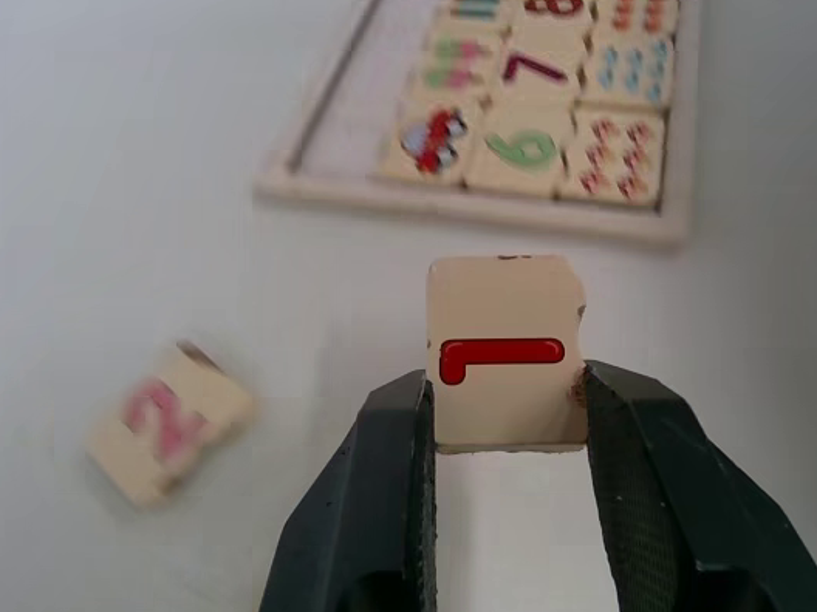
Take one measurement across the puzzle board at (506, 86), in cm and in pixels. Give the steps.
Actual size ~ 12.4 cm
Edge pixels: (322, 74), (696, 99)
Size in the image = sqrt((696 - 322)**2 + (99 - 74)**2) = 375 px
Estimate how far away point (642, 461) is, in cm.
7.2
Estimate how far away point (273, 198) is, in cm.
18.6
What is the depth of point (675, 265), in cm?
16.2
